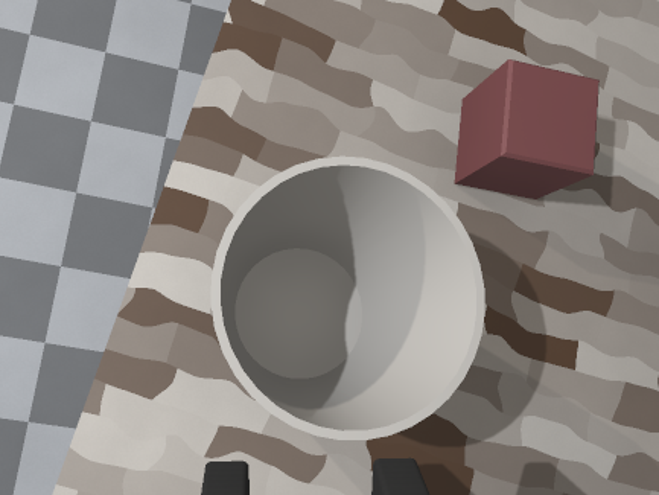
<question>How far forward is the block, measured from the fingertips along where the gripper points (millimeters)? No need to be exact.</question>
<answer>139 millimetres.</answer>
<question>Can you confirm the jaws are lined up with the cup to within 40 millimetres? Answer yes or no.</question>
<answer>Yes.</answer>
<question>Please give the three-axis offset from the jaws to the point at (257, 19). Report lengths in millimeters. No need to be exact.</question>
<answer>Left: 13 millimetres, up: 122 millimetres and forward: 189 millimetres.</answer>
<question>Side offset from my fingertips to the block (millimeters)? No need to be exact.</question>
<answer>Right: 100 millimetres.</answer>
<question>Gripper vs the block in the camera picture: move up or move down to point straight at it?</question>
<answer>Up.</answer>
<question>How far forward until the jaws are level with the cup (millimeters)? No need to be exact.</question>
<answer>135 millimetres.</answer>
